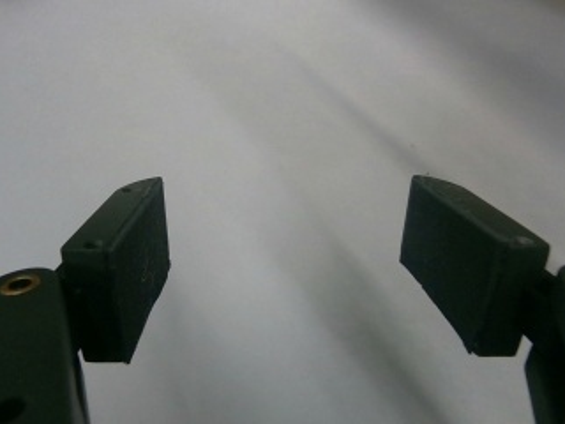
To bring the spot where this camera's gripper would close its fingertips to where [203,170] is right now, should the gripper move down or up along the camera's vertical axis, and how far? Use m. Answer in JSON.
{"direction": "up", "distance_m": 0.025}

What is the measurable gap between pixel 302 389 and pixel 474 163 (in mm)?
109

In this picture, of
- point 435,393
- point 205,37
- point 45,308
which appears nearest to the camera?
point 45,308

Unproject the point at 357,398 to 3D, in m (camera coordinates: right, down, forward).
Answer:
(0.025, 0.062, 0.129)

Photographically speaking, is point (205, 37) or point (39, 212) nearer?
point (39, 212)

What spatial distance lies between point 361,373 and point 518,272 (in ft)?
0.24

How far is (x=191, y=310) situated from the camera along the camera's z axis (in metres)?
0.15

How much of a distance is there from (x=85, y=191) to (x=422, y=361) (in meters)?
0.16

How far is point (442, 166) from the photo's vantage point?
15.8 centimetres

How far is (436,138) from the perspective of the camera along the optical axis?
163mm

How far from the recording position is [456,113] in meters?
0.17

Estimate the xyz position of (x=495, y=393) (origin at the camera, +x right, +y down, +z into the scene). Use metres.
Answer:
(0.067, 0.057, 0.125)

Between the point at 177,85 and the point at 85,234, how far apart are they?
14.0 cm

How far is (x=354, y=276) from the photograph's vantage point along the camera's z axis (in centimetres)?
14.5

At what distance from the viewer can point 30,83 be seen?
211mm

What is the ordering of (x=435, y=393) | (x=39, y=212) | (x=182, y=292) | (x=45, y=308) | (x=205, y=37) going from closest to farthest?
(x=45, y=308), (x=435, y=393), (x=182, y=292), (x=39, y=212), (x=205, y=37)

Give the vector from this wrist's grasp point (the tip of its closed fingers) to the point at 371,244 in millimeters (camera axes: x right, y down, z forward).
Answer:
(32, 6, 36)

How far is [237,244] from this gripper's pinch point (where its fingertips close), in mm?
48

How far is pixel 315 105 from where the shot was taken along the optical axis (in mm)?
178

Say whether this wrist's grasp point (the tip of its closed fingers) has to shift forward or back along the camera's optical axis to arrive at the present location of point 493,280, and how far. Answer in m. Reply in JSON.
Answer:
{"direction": "back", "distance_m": 0.037}

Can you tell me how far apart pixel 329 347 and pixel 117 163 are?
0.13 meters

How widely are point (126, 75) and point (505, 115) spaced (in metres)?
0.18

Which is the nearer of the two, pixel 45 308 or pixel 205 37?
pixel 45 308

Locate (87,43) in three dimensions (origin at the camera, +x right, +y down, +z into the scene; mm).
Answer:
(-115, -99, 217)

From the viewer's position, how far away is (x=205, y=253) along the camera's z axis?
0.16 meters

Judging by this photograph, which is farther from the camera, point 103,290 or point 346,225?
point 346,225

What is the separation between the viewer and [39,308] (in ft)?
0.20
